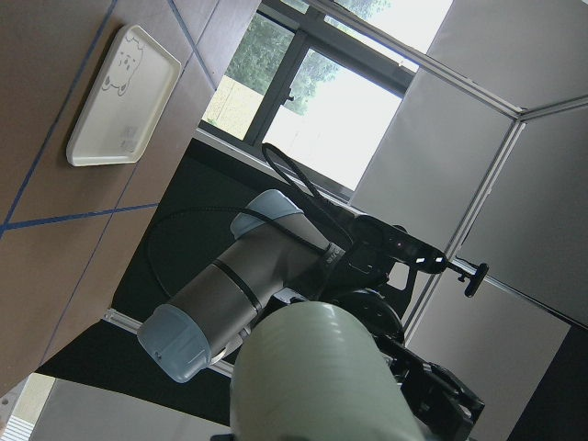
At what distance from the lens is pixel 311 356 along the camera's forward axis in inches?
5.43

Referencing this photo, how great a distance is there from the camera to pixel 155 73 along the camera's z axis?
2.542ft

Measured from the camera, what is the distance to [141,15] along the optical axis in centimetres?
61.9

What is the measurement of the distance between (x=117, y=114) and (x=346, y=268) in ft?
1.627

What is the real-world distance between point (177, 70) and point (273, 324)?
31.78 inches

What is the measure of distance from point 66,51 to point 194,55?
49.8 centimetres

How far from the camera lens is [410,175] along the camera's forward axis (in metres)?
2.492

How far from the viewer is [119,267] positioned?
1247 mm

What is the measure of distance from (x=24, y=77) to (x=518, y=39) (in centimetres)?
269.4

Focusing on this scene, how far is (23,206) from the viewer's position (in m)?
0.565

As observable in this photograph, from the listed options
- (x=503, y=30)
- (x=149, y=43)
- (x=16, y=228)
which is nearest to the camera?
(x=16, y=228)

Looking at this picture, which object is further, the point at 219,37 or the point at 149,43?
the point at 219,37

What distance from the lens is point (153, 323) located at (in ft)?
1.481

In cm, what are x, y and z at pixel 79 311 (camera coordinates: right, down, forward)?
(-53.5, 22.2, 106.4)

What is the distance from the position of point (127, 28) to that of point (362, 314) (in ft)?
1.630

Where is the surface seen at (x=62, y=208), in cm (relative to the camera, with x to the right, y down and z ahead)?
(-37.0, -2.4, 68.2)

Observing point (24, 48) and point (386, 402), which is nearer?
point (386, 402)

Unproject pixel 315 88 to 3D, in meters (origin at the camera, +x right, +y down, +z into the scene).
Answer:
(0.133, -0.843, 2.683)

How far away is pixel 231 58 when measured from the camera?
129.9 cm

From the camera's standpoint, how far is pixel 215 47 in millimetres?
1084

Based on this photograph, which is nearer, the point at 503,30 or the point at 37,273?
the point at 37,273

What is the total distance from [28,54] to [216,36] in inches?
26.43

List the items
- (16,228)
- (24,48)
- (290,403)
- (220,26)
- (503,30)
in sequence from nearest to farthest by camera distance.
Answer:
(290,403) < (24,48) < (16,228) < (220,26) < (503,30)
